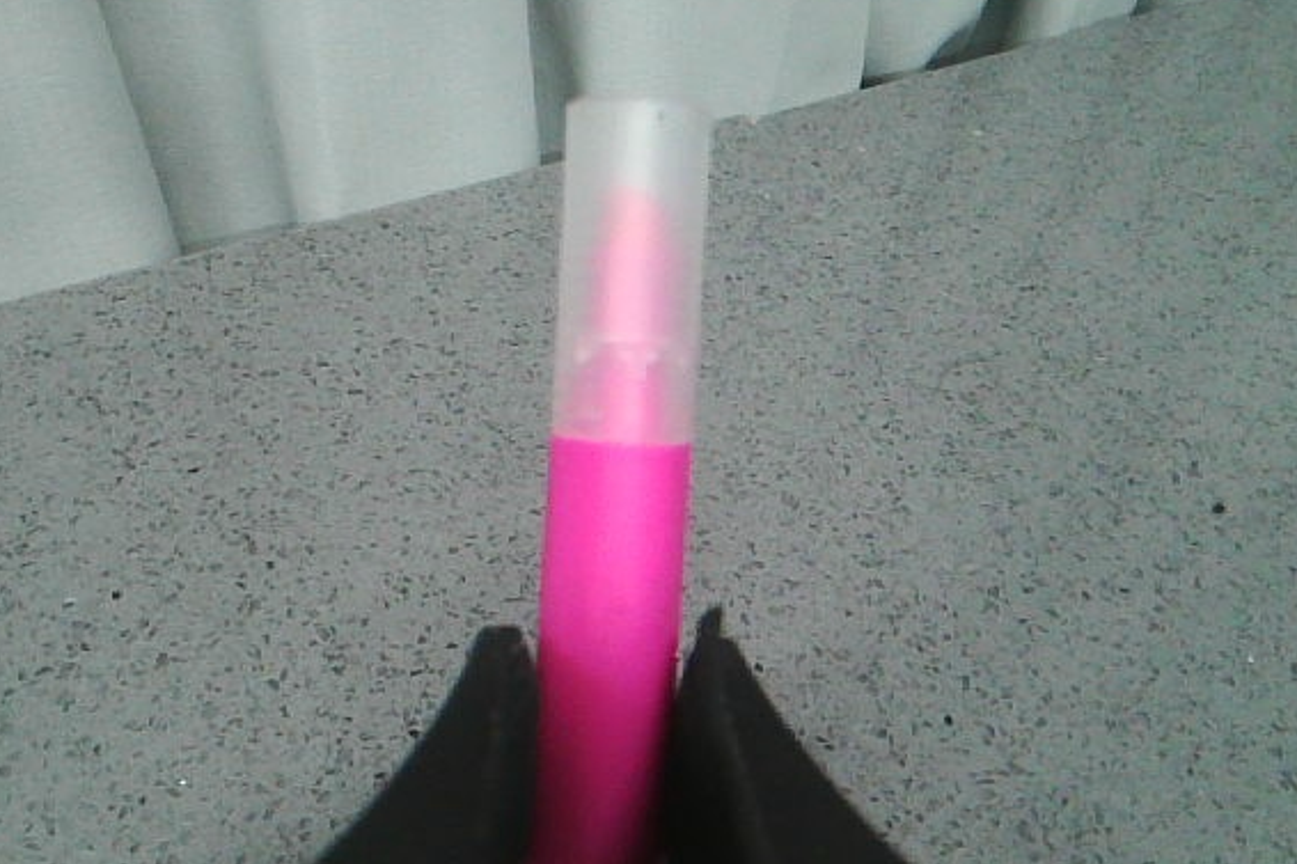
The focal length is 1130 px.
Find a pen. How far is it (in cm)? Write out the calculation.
Pixel: (626, 344)
Edge pixels: (546, 543), (683, 551)
Span in pixels = √((683 - 546)² + (551 - 543)²) = 137 px
Physical span ≈ 1.3 cm
Depth = focal length × physical span / span in pixels = 1130 × 1.3 / 137 = 10.7 cm
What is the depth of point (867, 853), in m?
0.075
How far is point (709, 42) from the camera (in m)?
0.420
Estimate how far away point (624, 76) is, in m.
0.420
